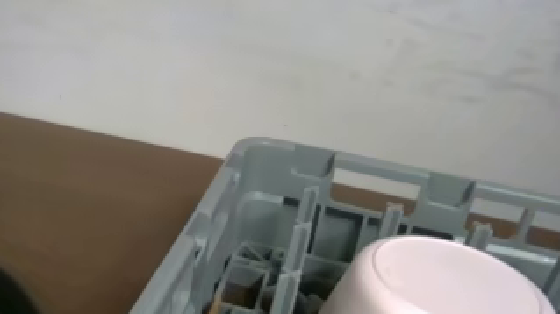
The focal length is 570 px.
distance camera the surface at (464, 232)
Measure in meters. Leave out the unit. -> 0.438
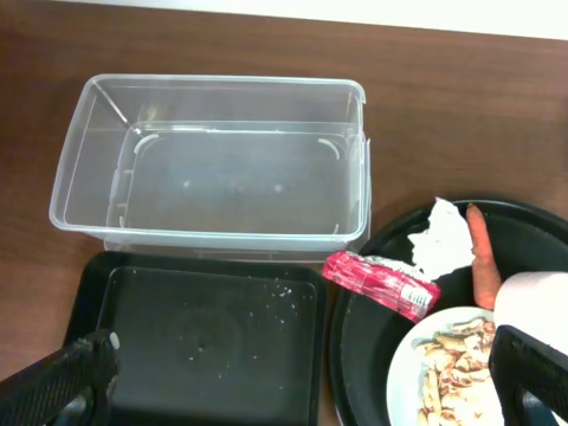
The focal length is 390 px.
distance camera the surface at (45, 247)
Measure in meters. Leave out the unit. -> 0.494
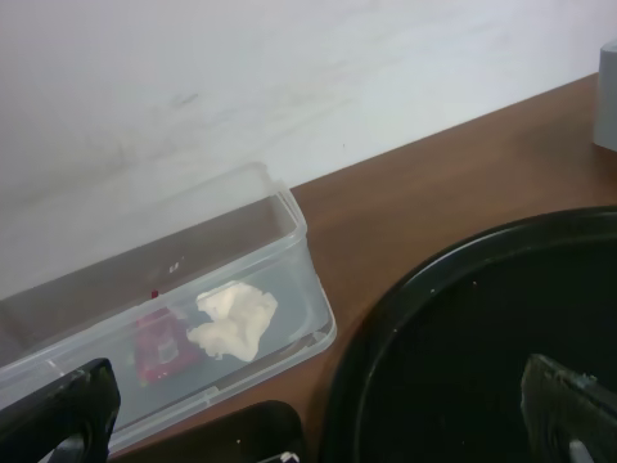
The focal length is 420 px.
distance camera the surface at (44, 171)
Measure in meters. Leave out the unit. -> 0.572
